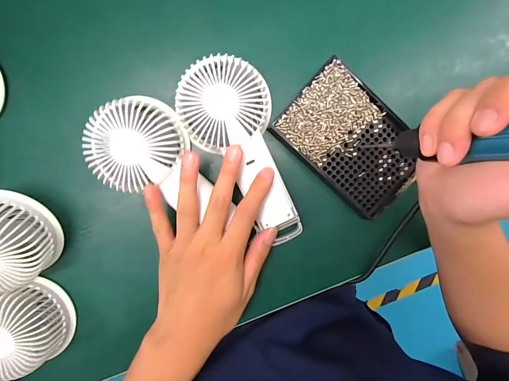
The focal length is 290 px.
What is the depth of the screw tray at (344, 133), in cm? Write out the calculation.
Endpoints: (300, 91), (406, 189)
True size ~ 13.8 cm
Size in pixels = sqrt((406 - 300)**2 + (189 - 91)**2) = 144 px
Distance = focal length * true size / size in pixels = 290 * 13.8 / 144 = 27.8 cm
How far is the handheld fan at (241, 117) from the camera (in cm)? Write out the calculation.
Endpoints: (202, 58), (293, 239)
True size ~ 18.9 cm
Size in pixels = sqrt((293 - 202)**2 + (239 - 58)**2) = 203 px
Distance = focal length * true size / size in pixels = 290 * 18.9 / 203 = 27.0 cm
